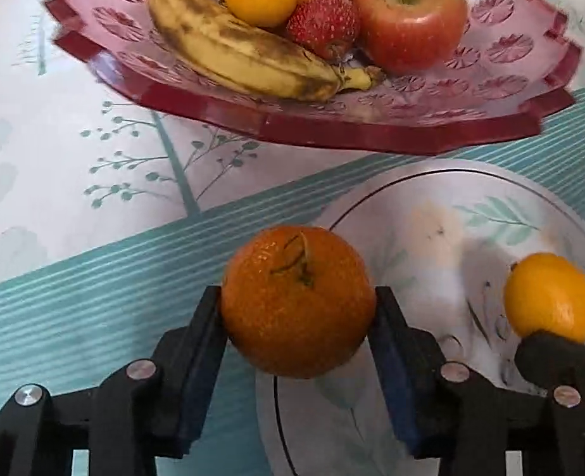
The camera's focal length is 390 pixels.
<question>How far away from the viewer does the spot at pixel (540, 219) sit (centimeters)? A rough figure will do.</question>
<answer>18 cm</answer>
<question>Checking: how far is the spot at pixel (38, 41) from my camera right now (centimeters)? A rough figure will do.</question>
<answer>21 cm</answer>
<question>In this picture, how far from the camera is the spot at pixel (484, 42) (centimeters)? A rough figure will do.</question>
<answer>18 cm</answer>
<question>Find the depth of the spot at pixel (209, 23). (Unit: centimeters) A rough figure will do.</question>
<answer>14 cm</answer>
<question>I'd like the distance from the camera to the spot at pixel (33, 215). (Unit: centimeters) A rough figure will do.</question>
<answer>16 cm</answer>
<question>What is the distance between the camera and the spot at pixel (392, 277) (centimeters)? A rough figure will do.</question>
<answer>16 cm</answer>
